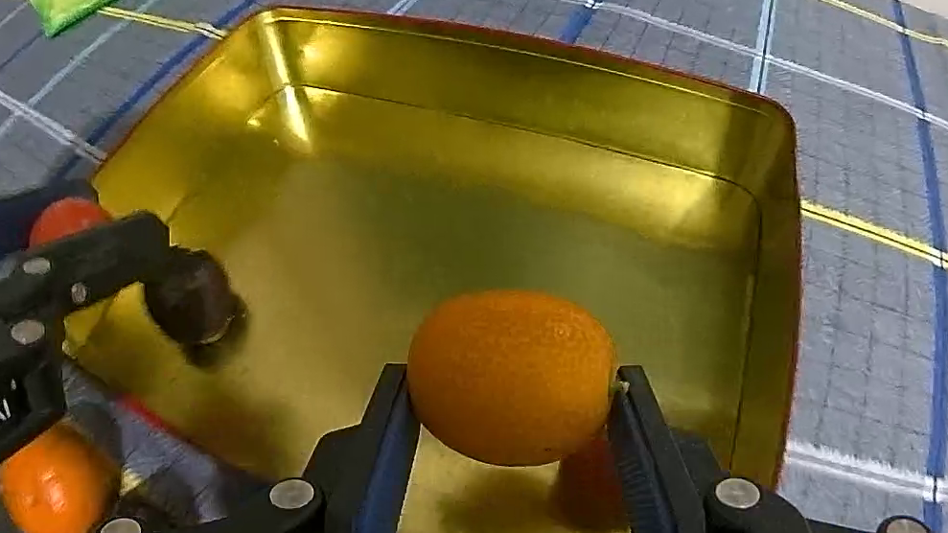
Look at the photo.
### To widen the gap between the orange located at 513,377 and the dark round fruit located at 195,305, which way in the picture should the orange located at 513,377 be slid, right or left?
right

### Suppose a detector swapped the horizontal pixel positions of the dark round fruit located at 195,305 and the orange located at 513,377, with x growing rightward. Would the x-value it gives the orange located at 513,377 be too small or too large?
too small

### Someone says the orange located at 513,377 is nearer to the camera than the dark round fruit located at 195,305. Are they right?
yes

